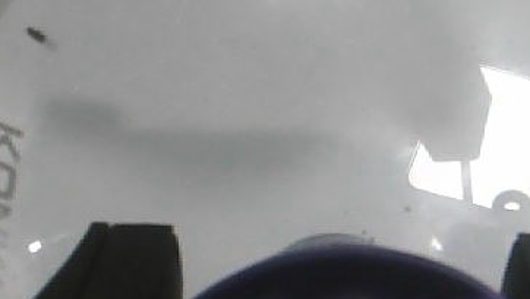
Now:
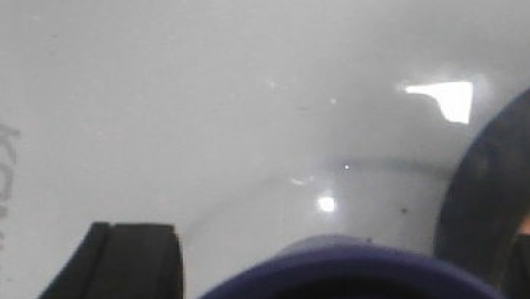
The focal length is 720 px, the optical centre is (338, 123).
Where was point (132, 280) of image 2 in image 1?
on the gripper
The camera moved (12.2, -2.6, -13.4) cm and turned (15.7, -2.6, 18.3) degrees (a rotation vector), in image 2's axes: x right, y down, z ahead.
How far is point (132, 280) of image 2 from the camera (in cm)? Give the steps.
In image 1: it moves with the camera, so can't triangulate
Depth by eye ~ 9.7 cm
